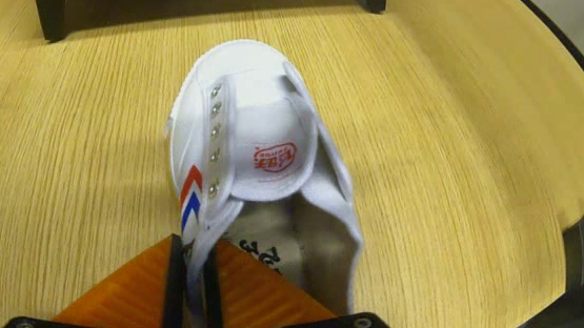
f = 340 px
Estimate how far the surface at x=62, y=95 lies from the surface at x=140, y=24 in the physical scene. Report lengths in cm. Close to 11.4 centimeters.
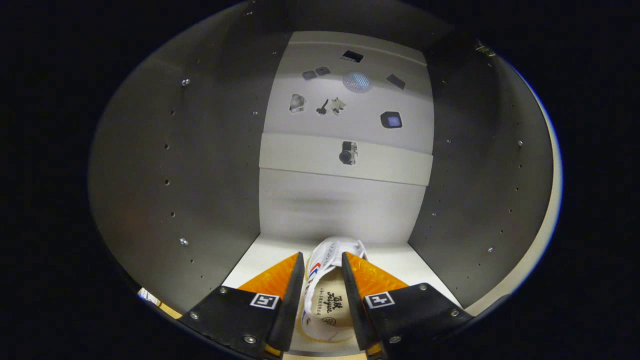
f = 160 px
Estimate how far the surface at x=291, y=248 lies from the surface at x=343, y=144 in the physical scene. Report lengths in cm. Close to 25.3 centimeters.
